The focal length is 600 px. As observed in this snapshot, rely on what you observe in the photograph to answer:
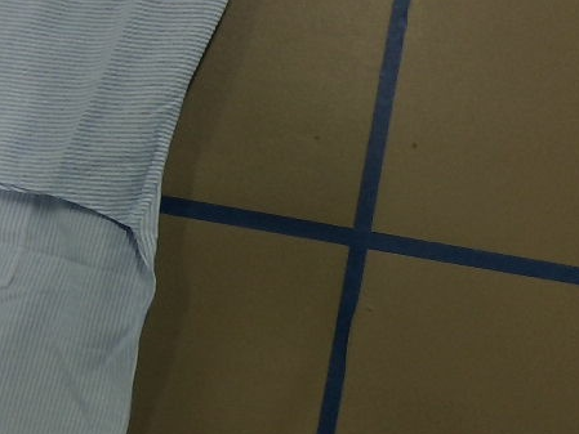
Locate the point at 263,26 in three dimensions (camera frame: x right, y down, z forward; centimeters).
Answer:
(-1.5, -10.7, 34.1)

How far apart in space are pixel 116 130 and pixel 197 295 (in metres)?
0.098

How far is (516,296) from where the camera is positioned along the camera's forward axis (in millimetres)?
339

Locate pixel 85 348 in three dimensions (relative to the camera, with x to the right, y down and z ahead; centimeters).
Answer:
(-10.8, 7.0, 30.8)

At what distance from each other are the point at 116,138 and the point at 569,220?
0.833 feet

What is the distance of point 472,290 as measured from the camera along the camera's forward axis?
1.104ft

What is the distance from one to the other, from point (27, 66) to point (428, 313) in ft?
0.847

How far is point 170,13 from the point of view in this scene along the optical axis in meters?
0.324

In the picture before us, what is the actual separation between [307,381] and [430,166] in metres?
0.138

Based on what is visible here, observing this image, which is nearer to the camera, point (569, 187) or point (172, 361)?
point (172, 361)

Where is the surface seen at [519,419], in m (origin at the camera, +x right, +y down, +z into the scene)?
(0.125, 0.111, 0.331)

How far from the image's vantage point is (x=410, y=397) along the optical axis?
12.88 inches

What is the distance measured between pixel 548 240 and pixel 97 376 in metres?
0.260

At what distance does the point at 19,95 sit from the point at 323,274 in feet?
0.630

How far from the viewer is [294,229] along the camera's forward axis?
13.02 inches

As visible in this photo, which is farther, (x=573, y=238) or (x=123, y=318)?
(x=573, y=238)

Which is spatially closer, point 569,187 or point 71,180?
point 71,180

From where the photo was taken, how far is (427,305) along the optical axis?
0.333m

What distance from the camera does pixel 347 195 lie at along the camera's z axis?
0.336 meters

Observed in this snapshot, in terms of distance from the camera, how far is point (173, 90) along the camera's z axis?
0.317 meters

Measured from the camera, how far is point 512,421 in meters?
0.331
